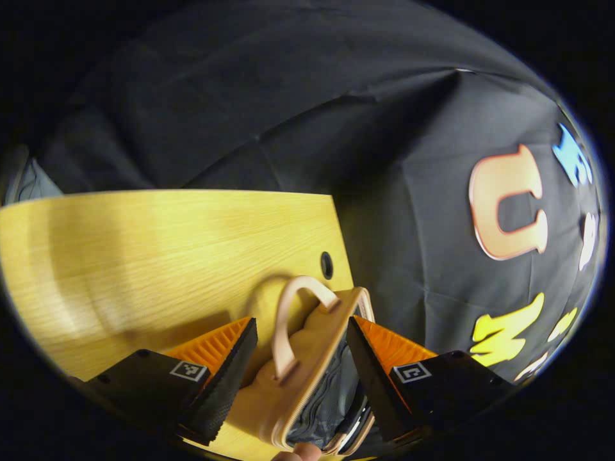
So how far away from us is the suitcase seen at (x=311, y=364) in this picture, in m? 0.110 m.
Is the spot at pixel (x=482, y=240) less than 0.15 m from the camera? No
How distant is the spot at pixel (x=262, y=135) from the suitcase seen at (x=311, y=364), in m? It comes to 0.470 m.
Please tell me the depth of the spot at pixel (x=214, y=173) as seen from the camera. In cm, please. 47.8 cm, roughly.
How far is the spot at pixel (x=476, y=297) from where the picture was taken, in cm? Around 32.5 cm.
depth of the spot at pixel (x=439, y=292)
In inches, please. Roughly 14.2 in from the viewpoint.
